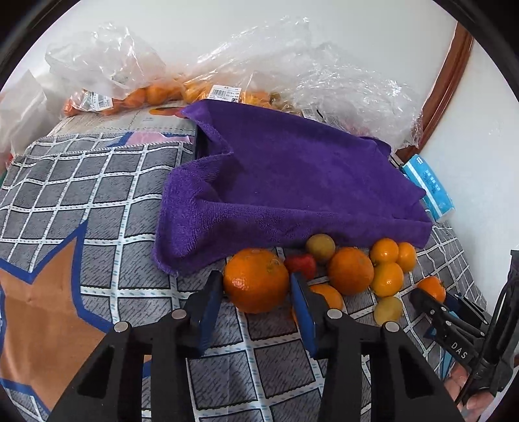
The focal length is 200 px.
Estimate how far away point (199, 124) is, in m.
0.177
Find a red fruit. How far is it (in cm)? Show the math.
Pixel: (301, 265)
Edges: (285, 258), (316, 270)
Size in the image = sqrt((316 - 285)^2 + (270 - 258)^2) = 33 px
Physical size: about 2.4 cm
Distance from the camera = focal length * physical size / size in the image = 200 * 2.4 / 33 = 14.5 cm
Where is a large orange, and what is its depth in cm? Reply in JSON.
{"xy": [256, 284], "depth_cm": 10.4}
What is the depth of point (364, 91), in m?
0.262
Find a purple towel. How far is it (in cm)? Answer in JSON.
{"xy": [292, 181], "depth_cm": 21.3}
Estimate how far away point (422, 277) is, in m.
0.189
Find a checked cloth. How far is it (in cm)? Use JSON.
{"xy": [97, 201], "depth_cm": 13.2}
